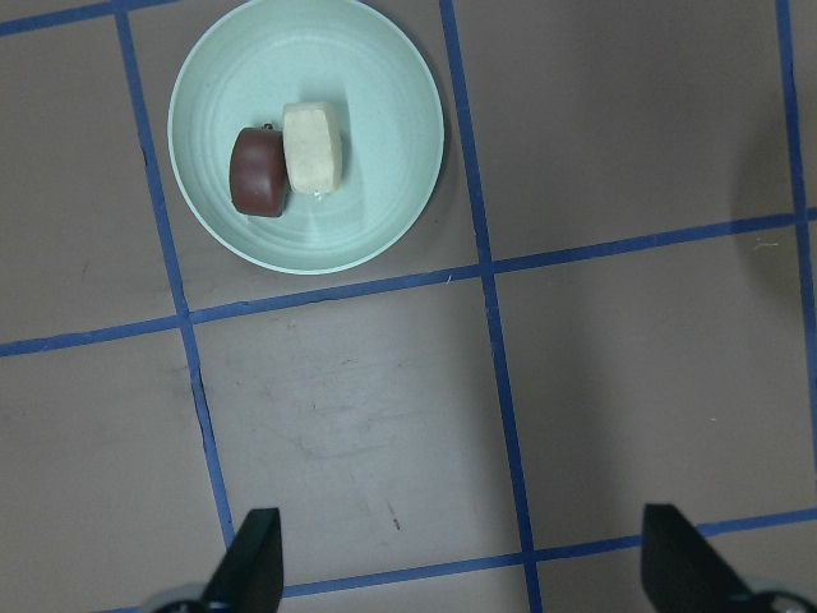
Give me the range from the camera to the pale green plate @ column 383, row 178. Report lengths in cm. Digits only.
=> 44.9
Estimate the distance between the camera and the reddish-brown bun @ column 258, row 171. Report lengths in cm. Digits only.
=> 41.2
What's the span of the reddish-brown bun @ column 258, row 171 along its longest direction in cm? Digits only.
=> 6.2
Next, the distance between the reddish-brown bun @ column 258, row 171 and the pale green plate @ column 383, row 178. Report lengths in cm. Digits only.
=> 9.3
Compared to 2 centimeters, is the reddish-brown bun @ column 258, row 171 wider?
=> Yes.
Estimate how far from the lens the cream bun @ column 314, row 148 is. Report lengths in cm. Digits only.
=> 40.6
